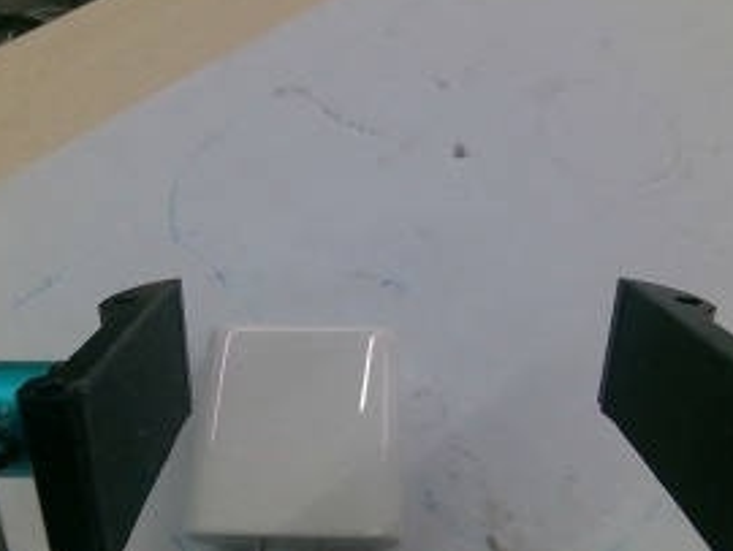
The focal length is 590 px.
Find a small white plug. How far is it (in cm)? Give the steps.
Position in the image: (297, 435)
Opposite edges: (194, 472), (400, 472)
Span in the image = 400 - 194 = 206 px
True span ≈ 4.5 cm
Depth = focal length × true span / span in the image = 590 × 4.5 / 206 = 12.9 cm
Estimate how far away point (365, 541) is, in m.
0.123
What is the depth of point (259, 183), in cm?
19.8
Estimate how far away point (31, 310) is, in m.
0.176
